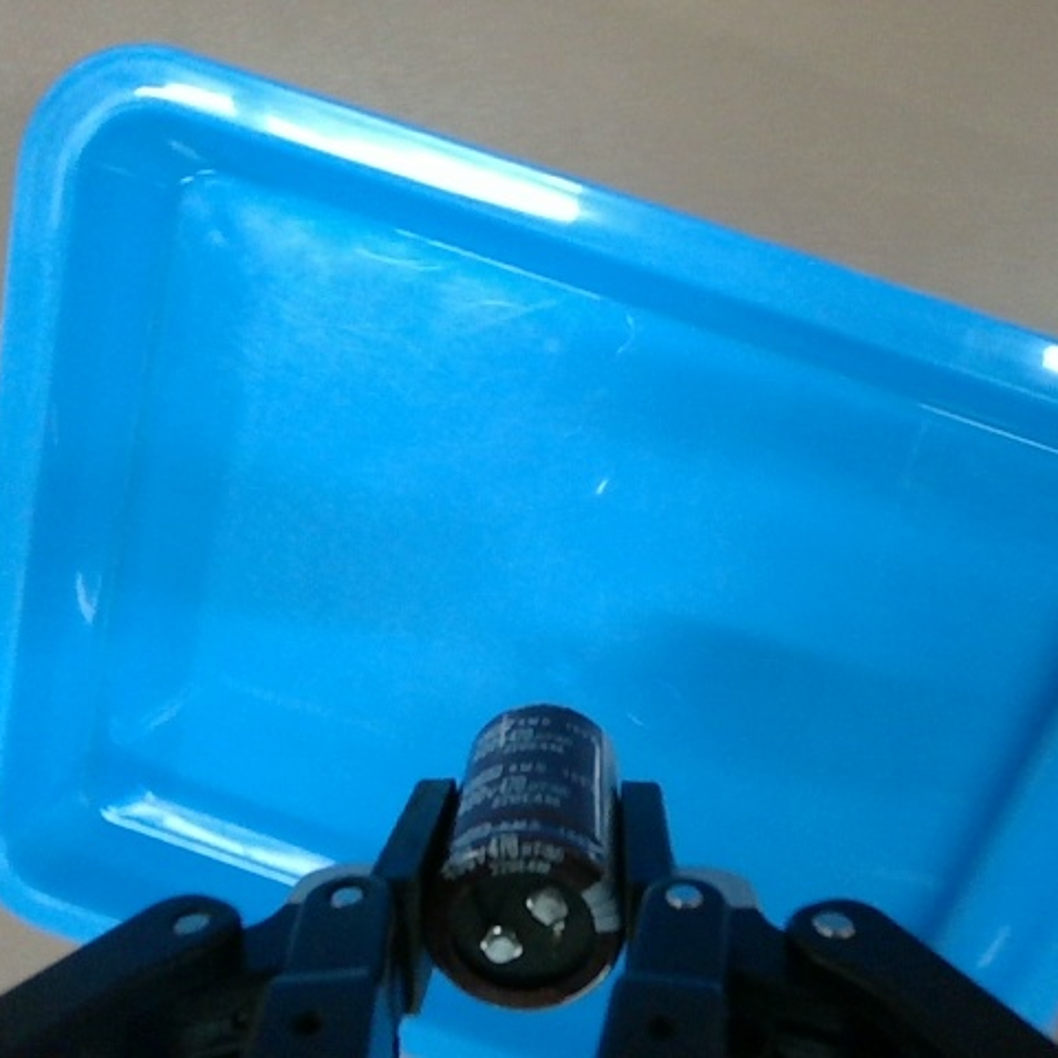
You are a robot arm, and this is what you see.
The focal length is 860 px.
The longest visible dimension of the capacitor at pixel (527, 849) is 53 mm.
